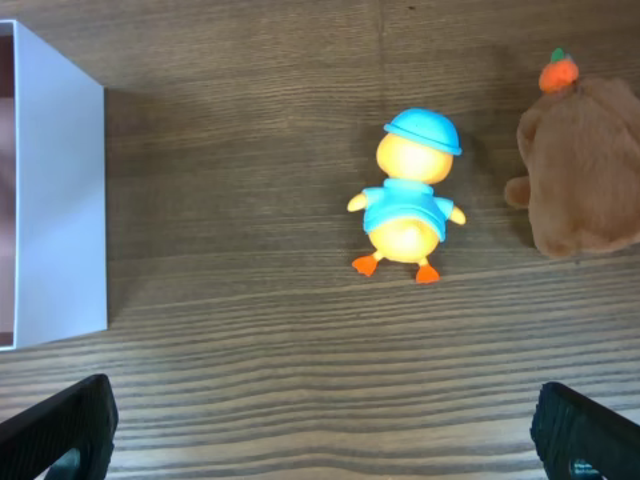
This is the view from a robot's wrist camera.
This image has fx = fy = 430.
- Depth reading at the spot at (326, 259)? Don't use digits.
- thirty-two centimetres
- The spot at (326, 259) is how far from the spot at (447, 434)? Don't use digits.
- fifteen centimetres
- camera to the spot at (51, 107) distance pls
Don't use digits.
- twenty-eight centimetres
